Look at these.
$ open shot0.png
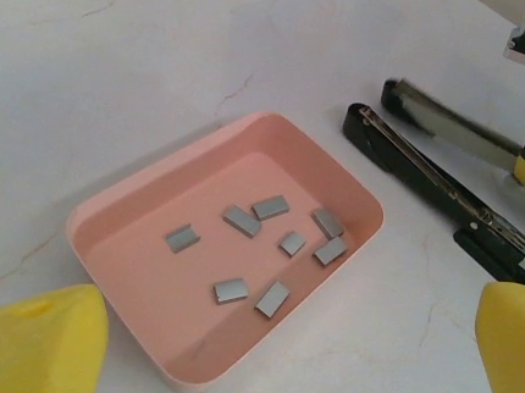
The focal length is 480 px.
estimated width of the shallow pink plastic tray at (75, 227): 7.1 inches
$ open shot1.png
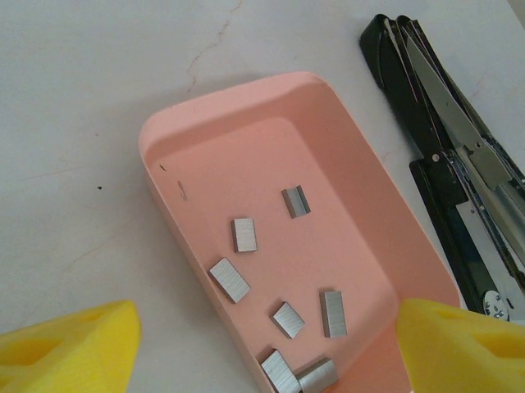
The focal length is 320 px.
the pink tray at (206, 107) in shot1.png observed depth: 6.8 inches
